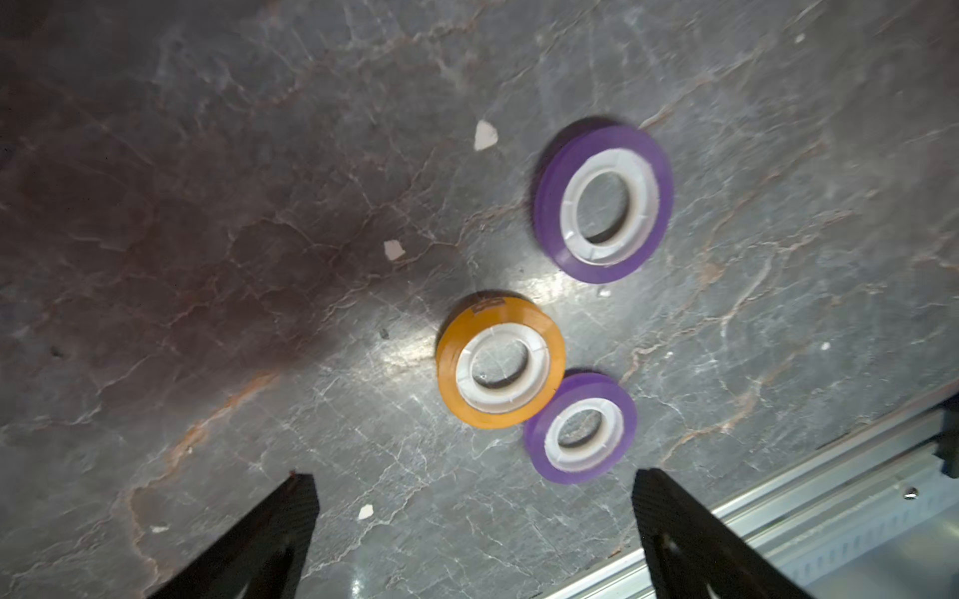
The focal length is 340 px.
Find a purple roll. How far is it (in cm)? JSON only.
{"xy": [587, 392], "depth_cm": 15.0}
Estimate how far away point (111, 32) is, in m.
0.088
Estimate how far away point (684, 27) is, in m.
0.117
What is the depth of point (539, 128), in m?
0.117
